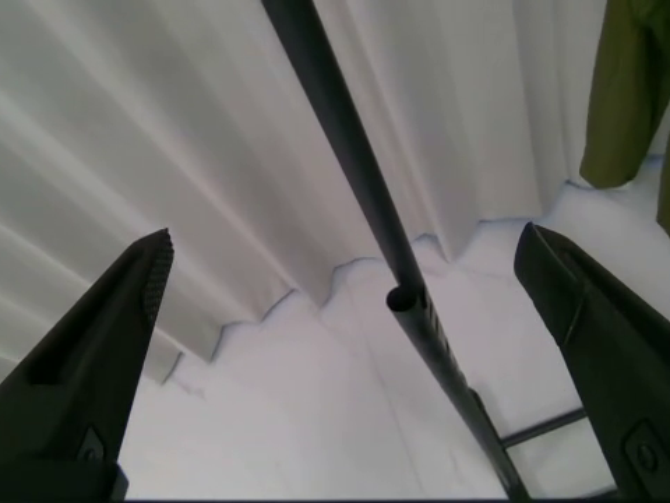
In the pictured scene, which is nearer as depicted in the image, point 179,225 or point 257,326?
point 179,225

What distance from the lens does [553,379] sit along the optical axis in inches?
39.12

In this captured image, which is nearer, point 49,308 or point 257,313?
point 49,308

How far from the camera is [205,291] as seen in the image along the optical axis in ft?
4.00

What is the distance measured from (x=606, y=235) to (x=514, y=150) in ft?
1.08

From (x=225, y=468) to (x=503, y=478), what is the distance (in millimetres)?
687

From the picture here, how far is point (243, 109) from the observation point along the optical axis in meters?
0.88

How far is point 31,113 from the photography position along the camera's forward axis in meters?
0.75

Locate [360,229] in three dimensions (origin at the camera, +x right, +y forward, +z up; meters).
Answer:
(0.062, 1.158, 0.055)

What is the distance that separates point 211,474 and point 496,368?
0.76 m

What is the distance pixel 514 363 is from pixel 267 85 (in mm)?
800

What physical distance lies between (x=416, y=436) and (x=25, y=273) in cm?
95.9

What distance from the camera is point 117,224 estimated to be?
0.98 m

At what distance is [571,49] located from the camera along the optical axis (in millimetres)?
973

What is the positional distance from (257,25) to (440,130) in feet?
1.43

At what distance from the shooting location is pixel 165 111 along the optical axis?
829 mm

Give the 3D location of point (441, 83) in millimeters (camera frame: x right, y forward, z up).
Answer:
(208, 904, 333)

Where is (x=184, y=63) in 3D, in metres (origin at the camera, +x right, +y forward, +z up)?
(-0.269, 0.788, 0.336)

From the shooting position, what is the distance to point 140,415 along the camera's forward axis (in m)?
1.32

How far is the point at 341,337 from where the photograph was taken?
1.25 meters
